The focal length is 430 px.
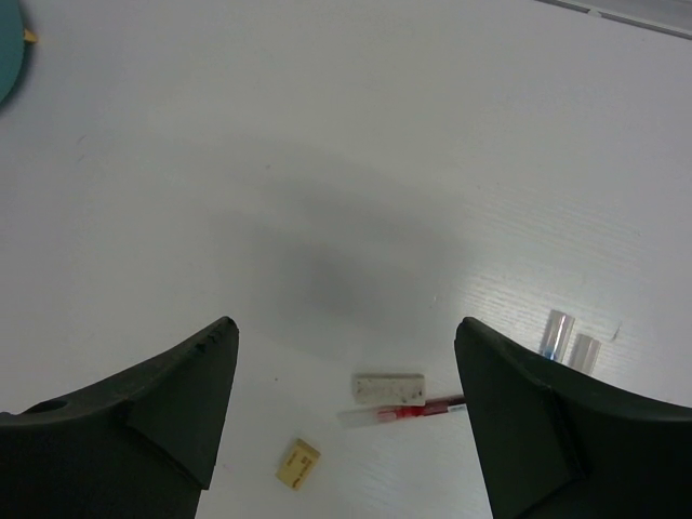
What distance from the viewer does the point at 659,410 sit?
67mm

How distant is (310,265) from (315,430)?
13.4 centimetres

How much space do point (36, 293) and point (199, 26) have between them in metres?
0.283

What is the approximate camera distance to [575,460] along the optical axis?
2.75 inches

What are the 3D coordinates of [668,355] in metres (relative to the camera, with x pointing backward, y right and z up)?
(-0.300, 0.227, -0.066)

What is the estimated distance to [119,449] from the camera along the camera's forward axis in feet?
0.238

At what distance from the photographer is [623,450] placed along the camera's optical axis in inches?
2.27

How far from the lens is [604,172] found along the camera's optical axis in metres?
0.309

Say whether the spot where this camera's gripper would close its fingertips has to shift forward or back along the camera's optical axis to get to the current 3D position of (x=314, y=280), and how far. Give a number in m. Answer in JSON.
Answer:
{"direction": "forward", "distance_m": 0.196}

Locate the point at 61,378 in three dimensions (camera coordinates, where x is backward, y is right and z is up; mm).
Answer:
(-383, -264, -106)

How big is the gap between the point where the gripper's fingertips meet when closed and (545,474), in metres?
0.080

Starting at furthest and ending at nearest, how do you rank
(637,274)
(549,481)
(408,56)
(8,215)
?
(8,215)
(408,56)
(637,274)
(549,481)

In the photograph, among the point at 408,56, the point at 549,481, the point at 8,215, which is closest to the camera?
the point at 549,481

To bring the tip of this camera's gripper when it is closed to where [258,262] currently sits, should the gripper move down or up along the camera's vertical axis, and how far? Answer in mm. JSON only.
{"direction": "up", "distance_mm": 23}

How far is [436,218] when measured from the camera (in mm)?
329

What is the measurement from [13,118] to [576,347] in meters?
0.527

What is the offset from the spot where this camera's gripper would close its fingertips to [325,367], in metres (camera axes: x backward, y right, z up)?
(-0.194, -0.018, -0.061)

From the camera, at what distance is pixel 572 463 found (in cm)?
7.1

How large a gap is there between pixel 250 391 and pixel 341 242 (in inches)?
5.73

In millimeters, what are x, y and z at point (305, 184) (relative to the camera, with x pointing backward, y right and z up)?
(-347, -37, 64)

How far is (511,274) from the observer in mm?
319

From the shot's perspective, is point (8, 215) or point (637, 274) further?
point (8, 215)

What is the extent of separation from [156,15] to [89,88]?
89 mm

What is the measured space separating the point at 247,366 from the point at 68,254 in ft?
0.644

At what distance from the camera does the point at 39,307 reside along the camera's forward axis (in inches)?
15.25

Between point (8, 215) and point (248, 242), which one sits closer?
point (248, 242)

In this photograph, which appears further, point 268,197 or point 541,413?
point 268,197
